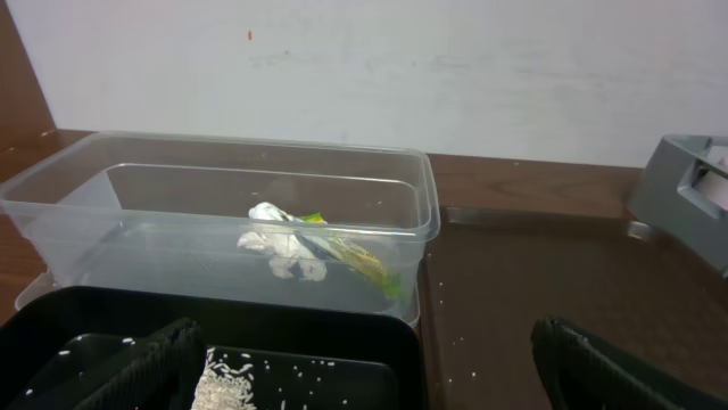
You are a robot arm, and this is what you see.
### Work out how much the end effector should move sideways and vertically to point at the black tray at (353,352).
Left by 0.009 m, then down by 0.145 m

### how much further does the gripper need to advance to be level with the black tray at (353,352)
Approx. 0.127 m

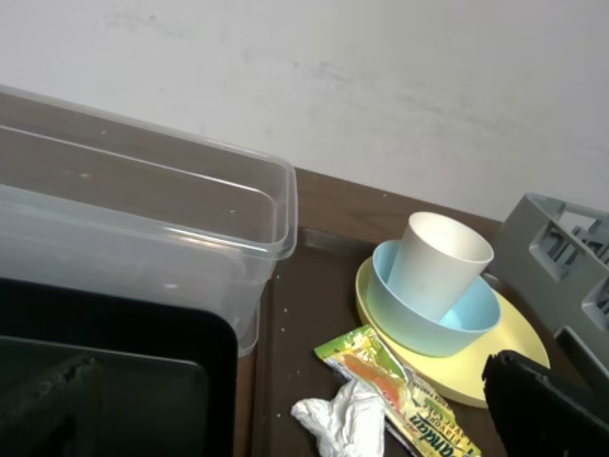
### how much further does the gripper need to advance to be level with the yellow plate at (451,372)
Approx. 0.182 m

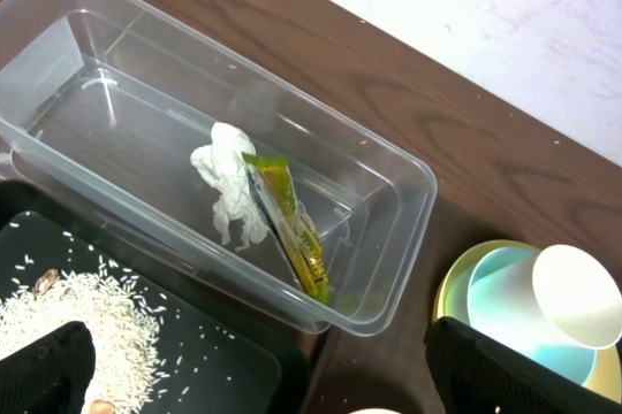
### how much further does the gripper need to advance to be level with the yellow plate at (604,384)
Approx. 0.163 m

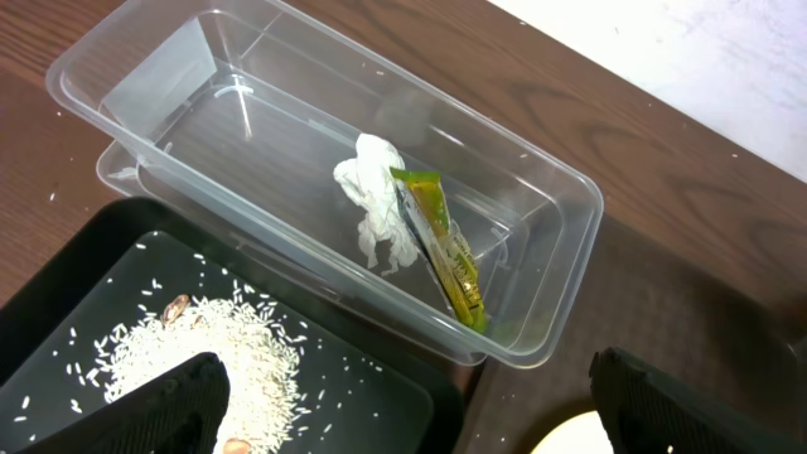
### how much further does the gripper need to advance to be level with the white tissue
Approx. 0.226 m

